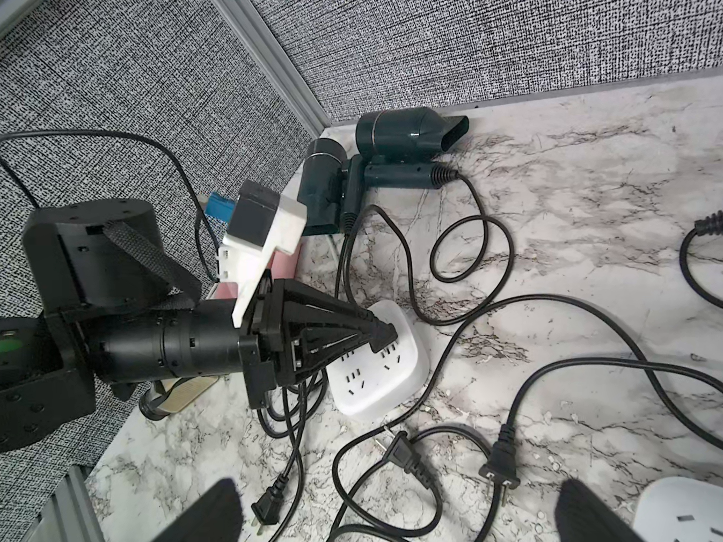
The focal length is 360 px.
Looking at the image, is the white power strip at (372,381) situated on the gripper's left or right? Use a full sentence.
To center on the white power strip at (372,381), the arm must translate left.
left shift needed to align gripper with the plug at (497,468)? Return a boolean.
False
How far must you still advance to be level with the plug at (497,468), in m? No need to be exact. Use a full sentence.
The approach-axis offset between the TCP and the plug at (497,468) is 0.12 meters.
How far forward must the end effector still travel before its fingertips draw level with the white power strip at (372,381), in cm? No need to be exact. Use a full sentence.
The approach-axis offset between the TCP and the white power strip at (372,381) is 21 centimeters.
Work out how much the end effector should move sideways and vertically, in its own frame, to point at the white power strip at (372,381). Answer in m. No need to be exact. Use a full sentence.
The alignment correction needed for the white power strip at (372,381) in gripper coordinates is 0.03 meters to the left and 0.13 meters down.
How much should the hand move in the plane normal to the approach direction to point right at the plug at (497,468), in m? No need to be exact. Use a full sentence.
The alignment correction needed for the plug at (497,468) in the gripper's own frame is 0.07 meters to the right and 0.13 meters down.
